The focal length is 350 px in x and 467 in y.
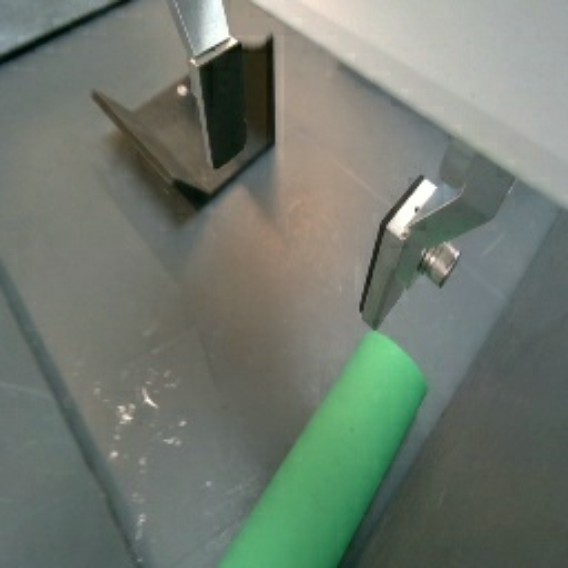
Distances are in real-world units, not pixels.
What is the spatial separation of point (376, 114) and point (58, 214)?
0.293 meters

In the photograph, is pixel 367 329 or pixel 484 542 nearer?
pixel 484 542

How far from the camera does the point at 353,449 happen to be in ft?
0.572

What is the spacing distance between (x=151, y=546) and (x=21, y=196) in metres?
0.252

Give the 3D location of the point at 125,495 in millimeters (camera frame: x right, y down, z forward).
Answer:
(-86, 90, 193)

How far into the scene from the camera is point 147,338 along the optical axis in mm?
236

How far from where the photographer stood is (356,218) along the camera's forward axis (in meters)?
0.277

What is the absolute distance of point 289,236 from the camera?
10.69 inches

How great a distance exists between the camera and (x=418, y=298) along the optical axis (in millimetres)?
244

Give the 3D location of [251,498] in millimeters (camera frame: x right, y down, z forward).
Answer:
(-14, 90, 192)

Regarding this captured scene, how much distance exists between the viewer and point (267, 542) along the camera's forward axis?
6.24 inches

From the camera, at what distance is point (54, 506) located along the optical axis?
17.0cm

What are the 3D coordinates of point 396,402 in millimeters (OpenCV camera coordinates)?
(63, 48, 185)

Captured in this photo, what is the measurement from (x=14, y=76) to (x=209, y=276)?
0.314m

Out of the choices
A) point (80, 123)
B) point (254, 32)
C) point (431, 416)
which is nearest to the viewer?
point (431, 416)

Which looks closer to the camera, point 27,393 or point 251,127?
point 27,393

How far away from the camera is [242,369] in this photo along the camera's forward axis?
22.5 centimetres

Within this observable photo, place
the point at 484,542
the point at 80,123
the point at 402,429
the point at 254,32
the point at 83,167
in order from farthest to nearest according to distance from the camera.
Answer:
the point at 254,32 → the point at 80,123 → the point at 83,167 → the point at 402,429 → the point at 484,542

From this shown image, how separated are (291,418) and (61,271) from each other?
0.634 ft

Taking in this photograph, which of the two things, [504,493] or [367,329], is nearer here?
[504,493]

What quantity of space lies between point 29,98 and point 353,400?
0.395m

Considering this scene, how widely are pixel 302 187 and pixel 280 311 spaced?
9.4cm

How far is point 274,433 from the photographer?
20.7 centimetres
